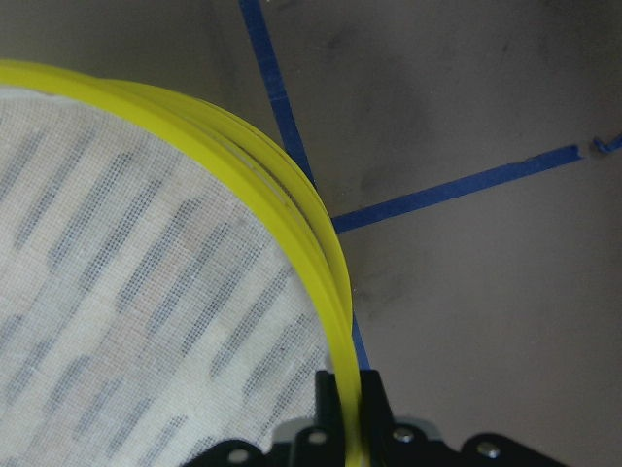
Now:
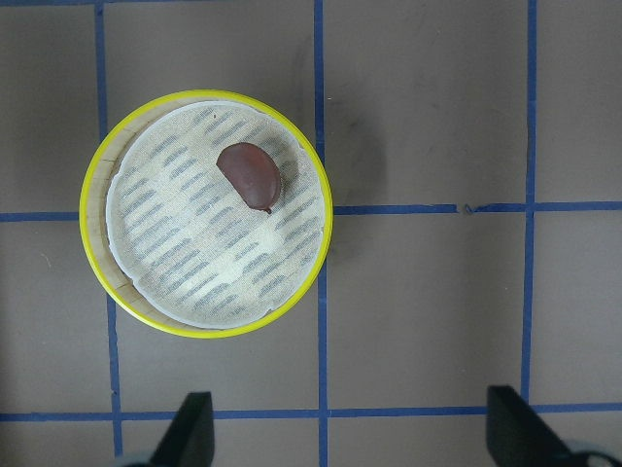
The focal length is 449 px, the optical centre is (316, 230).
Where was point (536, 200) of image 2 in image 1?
out of view
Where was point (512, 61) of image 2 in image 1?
out of view
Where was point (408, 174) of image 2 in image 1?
[471, 112]
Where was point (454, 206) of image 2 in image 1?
[573, 149]
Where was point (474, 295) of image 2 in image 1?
out of view
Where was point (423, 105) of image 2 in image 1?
out of view
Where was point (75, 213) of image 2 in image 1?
out of view
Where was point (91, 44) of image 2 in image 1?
out of view
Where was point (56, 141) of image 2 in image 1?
out of view
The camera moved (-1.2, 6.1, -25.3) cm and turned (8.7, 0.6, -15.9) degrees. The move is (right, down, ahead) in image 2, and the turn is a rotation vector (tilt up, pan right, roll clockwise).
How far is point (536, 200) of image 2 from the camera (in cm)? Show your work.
Match in image 1: out of view, so can't triangulate
Depth ≈ 51.0 cm
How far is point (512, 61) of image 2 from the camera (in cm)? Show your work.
Match in image 1: out of view, so can't triangulate
Depth ≈ 49.6 cm
